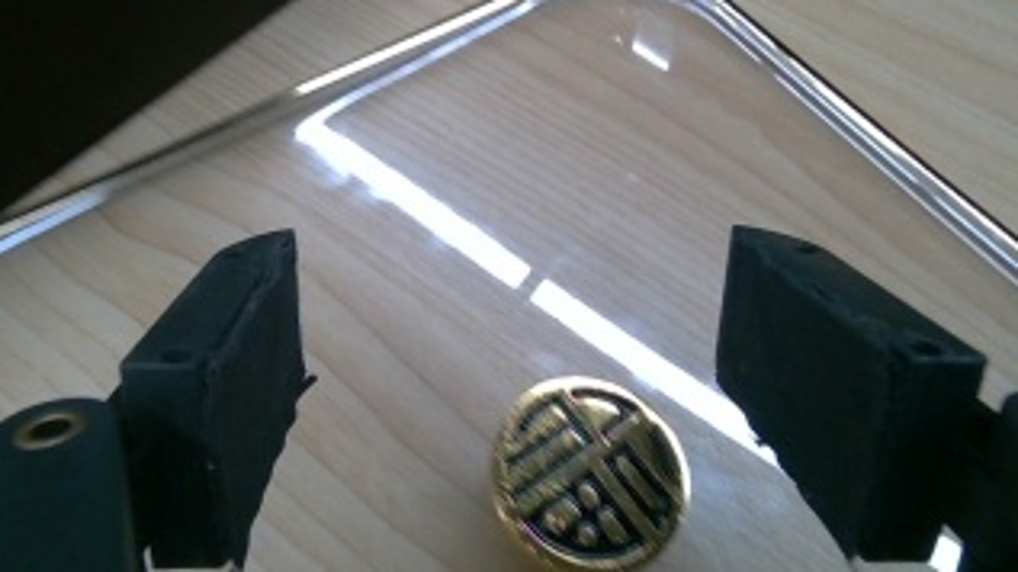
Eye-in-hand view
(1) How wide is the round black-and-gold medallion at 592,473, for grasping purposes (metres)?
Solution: Close to 0.031 m.
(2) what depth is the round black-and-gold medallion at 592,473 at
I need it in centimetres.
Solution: Estimated at 11.7 cm.
